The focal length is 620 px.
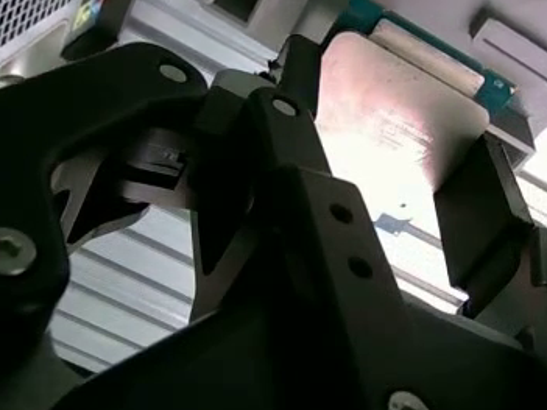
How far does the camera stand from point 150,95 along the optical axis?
0.340 feet

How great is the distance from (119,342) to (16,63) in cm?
31.8

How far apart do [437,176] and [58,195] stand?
9.4 cm

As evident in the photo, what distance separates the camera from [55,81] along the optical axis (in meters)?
0.097

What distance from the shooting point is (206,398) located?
6.8 cm

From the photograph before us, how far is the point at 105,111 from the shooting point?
0.316 feet

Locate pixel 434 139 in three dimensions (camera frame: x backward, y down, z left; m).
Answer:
(-0.148, -0.016, -0.039)

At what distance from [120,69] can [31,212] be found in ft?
0.126

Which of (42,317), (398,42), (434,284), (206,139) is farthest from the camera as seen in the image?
(434,284)

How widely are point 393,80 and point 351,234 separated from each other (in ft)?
0.214

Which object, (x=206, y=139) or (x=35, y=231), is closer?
(x=35, y=231)

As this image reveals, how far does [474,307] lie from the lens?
0.414 ft

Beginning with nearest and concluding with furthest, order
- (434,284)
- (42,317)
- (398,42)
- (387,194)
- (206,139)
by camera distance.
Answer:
(42,317) → (206,139) → (398,42) → (387,194) → (434,284)

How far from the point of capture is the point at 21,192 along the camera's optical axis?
0.078 metres

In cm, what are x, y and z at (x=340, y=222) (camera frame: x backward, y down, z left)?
(-8.7, 0.2, -1.0)

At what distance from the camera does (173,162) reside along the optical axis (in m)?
0.112

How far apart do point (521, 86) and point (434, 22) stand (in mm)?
65

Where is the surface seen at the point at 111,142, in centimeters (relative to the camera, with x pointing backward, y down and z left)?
(-9.9, -1.0, 2.5)

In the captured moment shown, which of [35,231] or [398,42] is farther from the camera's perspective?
[398,42]

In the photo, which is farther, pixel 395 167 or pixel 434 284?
pixel 434 284

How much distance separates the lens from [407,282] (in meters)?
0.460

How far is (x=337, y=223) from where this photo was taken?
0.283ft

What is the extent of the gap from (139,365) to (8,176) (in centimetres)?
2.9
